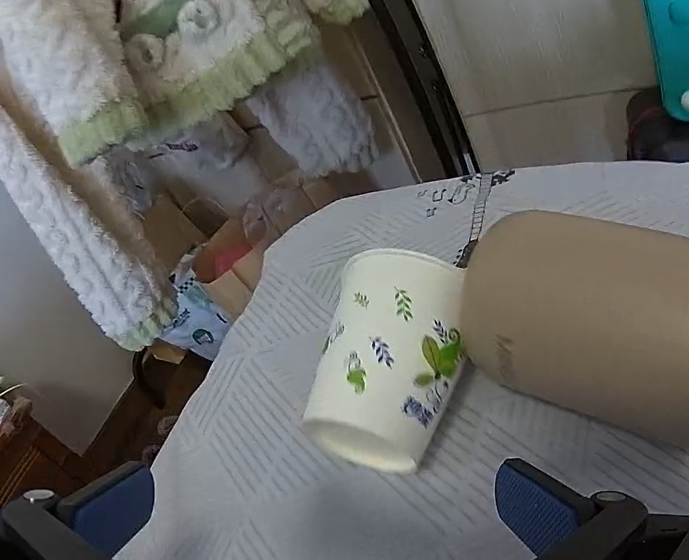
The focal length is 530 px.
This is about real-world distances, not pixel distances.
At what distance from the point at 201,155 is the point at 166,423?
2.368ft

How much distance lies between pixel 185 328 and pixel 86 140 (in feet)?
2.234

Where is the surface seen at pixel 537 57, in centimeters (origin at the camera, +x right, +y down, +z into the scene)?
(30.0, -35.3, 74.1)

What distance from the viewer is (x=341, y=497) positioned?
0.222 metres

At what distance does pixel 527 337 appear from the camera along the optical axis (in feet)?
0.584

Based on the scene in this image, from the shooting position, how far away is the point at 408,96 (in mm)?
1075

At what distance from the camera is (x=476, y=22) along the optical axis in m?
0.734

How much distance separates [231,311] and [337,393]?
796mm

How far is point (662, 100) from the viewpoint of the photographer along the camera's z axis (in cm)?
63.1

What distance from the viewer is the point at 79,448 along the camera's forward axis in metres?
1.246

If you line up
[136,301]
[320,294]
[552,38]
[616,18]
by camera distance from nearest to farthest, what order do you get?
[320,294] < [616,18] < [552,38] < [136,301]

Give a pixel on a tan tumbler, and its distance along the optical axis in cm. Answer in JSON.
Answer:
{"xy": [602, 322], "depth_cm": 15.8}

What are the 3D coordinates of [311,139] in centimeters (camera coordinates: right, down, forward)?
(-5.7, -25.2, 93.0)

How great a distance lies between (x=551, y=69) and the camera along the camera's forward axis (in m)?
0.746

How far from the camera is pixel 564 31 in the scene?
695mm

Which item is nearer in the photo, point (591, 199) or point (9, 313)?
point (591, 199)

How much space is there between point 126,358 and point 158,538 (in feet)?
4.204

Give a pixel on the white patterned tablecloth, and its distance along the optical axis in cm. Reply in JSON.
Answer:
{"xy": [448, 538], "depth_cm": 18.7}

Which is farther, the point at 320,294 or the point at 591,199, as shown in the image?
the point at 320,294
